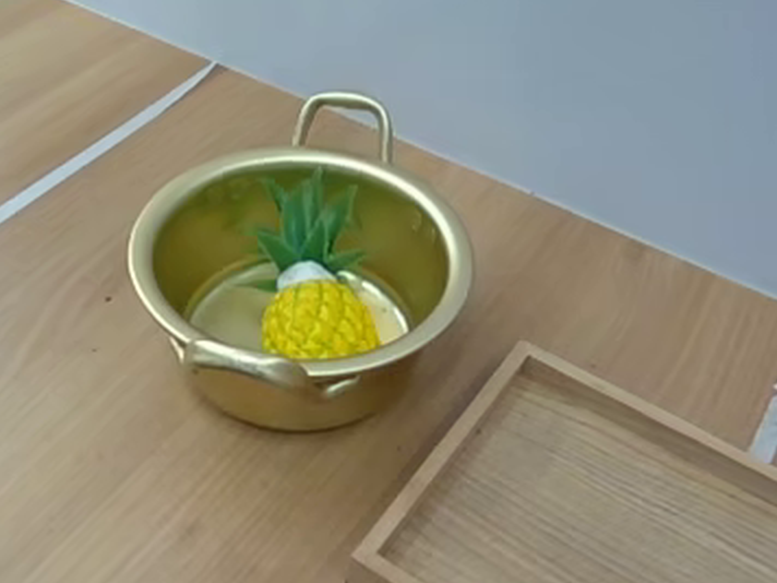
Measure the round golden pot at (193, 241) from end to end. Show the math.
True span ≈ 15.8 cm
Opposite edges: (235, 154), (387, 402)
Span in pixels = √((387 − 235)² + (402 − 154)²) = 291 px
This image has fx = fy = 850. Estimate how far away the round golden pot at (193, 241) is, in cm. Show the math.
Depth = focal length × true span / span in pixels = 850 × 15.8 / 291 = 46.2 cm
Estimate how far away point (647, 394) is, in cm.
45.0
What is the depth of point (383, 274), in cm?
48.2
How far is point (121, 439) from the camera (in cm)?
42.2
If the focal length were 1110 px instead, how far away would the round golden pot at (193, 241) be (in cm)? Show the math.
Depth = focal length × true span / span in pixels = 1110 × 15.8 / 291 = 60.3 cm
